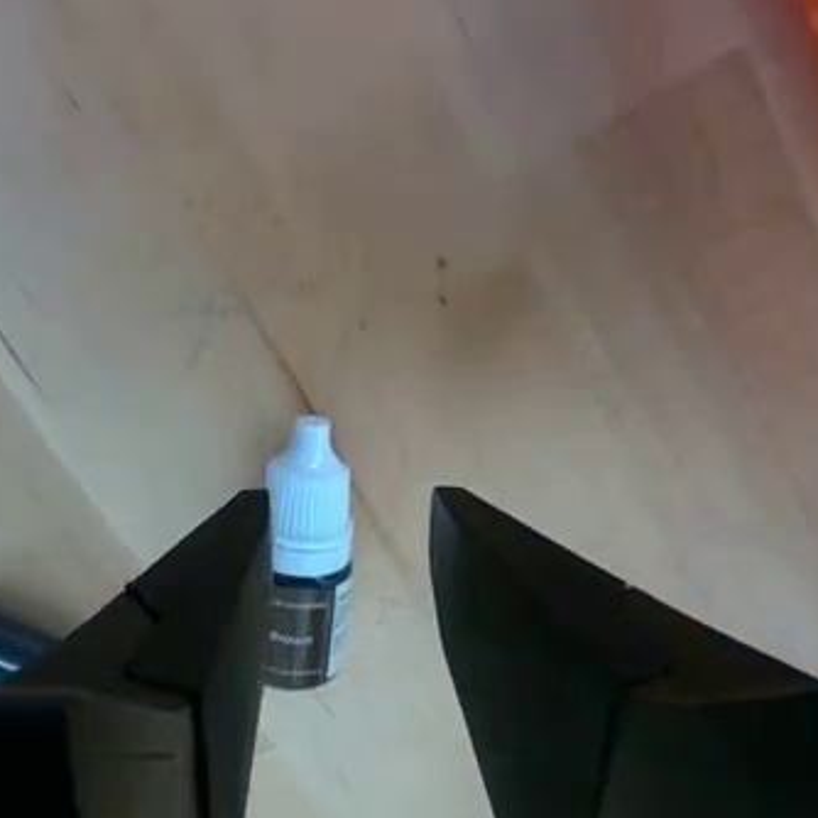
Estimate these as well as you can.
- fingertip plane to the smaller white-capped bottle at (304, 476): 2.6 cm
